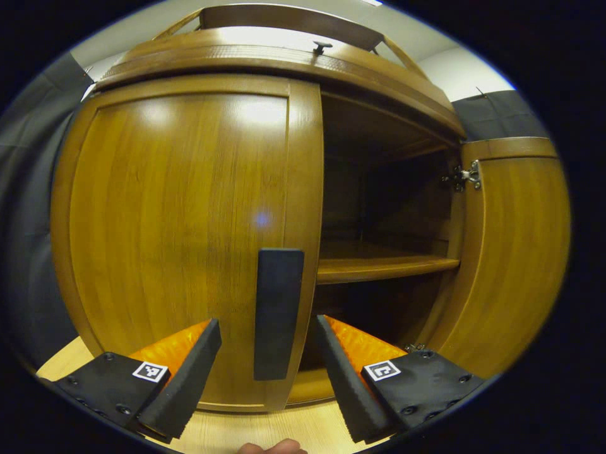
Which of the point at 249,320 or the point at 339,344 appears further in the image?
the point at 249,320

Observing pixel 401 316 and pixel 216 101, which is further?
pixel 401 316

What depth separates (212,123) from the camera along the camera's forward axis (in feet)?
0.465

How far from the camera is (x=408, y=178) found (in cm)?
39.9

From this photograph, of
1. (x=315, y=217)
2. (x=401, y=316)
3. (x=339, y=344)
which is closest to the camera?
(x=339, y=344)

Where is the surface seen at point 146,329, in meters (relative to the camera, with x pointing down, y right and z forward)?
(0.118, -0.148, 0.129)

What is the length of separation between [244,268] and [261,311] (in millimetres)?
44

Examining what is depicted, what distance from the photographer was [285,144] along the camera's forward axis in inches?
6.41

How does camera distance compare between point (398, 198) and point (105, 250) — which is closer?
point (105, 250)

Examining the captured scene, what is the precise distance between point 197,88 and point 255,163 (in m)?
0.114

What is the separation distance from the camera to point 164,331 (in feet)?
0.444

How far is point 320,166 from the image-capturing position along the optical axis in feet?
0.569

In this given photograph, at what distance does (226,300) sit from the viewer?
6.02 inches

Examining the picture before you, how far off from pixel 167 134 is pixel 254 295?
17.9cm

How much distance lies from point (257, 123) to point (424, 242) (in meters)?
0.372

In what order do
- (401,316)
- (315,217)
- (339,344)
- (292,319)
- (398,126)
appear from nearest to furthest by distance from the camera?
(339,344)
(292,319)
(315,217)
(398,126)
(401,316)

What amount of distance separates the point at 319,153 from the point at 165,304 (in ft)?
0.688

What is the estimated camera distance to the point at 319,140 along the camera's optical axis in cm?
17.2

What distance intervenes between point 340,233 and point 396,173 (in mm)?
248

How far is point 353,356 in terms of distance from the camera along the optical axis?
3.41 inches

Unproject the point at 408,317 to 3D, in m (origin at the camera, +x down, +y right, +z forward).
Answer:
(0.212, 0.237, 0.350)

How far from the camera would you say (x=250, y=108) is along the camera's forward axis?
15.1cm

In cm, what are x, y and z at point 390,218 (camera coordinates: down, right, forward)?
(-2.4, 21.8, 46.7)
